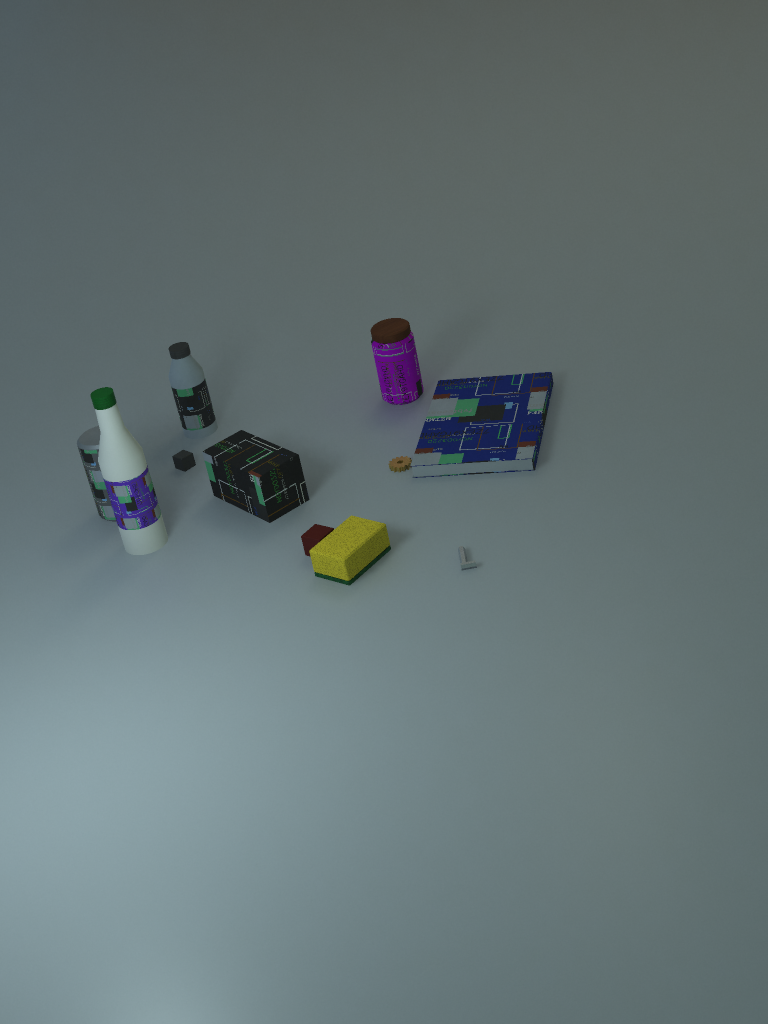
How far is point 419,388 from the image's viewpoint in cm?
250.7

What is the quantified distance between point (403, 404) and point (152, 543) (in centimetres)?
46.0

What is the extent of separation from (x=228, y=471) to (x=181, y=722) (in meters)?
0.47

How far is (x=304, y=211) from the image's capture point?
327.1cm

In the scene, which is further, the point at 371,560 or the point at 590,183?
the point at 590,183

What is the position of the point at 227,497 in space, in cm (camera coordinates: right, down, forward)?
(-21.6, -2.0, 234.7)

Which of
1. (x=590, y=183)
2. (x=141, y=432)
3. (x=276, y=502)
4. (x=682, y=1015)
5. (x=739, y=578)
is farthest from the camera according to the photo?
(x=590, y=183)

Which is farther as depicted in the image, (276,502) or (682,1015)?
(276,502)

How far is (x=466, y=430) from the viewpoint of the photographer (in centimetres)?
236.8

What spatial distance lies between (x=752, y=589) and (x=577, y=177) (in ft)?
4.59

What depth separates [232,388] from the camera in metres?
2.66

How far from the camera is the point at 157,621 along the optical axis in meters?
2.13

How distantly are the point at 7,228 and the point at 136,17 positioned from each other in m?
1.58

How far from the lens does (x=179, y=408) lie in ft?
8.27

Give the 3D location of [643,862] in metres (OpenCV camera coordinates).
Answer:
(0.247, 0.333, 1.618)

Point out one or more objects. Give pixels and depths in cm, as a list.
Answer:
- sponge (350, 550): 211.4 cm
- bottle (191, 393): 249.8 cm

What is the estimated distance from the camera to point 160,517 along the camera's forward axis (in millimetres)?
2275

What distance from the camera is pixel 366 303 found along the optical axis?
2.85 metres
